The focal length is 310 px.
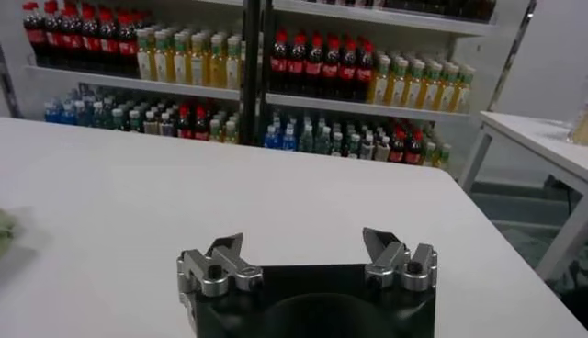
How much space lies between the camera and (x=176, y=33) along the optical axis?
4.319 ft

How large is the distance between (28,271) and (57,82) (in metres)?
1.545

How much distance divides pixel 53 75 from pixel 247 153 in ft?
3.846

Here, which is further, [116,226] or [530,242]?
[530,242]

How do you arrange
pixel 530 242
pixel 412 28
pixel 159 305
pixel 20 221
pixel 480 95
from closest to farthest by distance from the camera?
pixel 159 305 → pixel 20 221 → pixel 480 95 → pixel 412 28 → pixel 530 242

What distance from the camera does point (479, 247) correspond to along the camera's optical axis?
433 mm

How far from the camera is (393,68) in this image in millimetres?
1264

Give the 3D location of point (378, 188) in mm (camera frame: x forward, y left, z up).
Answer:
(547, -146, -29)

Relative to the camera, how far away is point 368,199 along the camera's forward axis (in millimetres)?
509

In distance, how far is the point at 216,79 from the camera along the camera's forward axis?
1.281m

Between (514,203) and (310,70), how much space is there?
1.809 metres

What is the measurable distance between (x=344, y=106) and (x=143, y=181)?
96.9cm

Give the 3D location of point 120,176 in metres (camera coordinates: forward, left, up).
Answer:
(0.482, 0.281, -0.006)

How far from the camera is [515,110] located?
1.812 m

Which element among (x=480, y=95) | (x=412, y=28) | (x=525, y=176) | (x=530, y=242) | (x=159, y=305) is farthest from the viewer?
(x=525, y=176)

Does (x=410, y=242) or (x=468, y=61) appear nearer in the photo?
(x=410, y=242)

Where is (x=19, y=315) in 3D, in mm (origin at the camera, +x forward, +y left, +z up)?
(272, 249, -128)

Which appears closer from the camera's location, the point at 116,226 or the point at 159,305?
the point at 159,305

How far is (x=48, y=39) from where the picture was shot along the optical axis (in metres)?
1.213

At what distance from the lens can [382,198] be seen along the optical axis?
517 mm

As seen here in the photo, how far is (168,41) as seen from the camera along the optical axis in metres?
1.239

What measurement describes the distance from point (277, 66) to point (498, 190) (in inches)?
72.33

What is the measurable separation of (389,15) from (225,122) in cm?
82.8
